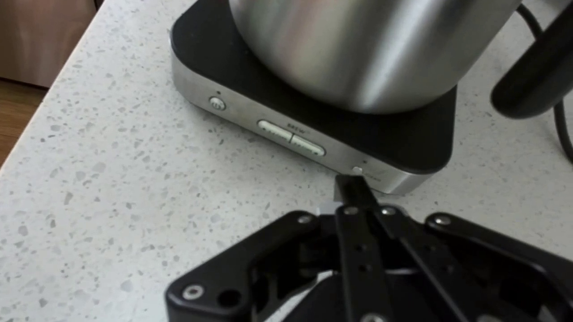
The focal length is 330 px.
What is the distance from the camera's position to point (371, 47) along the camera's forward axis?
149mm

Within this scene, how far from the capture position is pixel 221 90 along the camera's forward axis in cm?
17.3

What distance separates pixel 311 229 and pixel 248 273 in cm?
3.1

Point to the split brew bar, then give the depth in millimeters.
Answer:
(275, 131), 182 millimeters

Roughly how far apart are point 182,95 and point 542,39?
16.7 centimetres

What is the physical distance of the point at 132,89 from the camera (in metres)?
0.195

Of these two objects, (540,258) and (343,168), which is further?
(343,168)

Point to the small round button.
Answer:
(357, 170)

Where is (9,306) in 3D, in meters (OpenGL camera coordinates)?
(-0.110, -0.057, -0.129)

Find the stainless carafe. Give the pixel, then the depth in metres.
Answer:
[380, 49], 0.149 metres

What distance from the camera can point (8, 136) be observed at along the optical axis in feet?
3.369

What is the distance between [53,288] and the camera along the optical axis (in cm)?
13.6

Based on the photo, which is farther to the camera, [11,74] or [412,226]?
[11,74]

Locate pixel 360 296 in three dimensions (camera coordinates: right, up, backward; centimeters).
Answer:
(1.6, -3.1, -7.5)

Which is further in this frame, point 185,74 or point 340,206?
point 185,74

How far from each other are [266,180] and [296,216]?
0.071m

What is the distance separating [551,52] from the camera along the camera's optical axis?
11.0cm

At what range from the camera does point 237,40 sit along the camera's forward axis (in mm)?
187

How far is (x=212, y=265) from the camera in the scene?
0.095 metres

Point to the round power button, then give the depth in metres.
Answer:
(217, 104), 0.180 metres

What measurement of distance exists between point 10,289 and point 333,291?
0.435 ft
